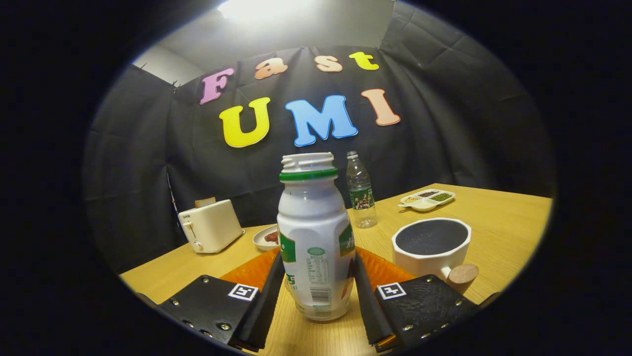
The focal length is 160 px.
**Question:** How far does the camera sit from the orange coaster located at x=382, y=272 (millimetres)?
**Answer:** 86mm

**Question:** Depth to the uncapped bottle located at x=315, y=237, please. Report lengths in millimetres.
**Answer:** 89mm

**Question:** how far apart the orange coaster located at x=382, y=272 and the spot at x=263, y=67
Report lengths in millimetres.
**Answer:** 1225mm

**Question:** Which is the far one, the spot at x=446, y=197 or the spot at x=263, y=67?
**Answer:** the spot at x=263, y=67

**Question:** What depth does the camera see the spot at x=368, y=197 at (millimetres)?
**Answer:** 392mm

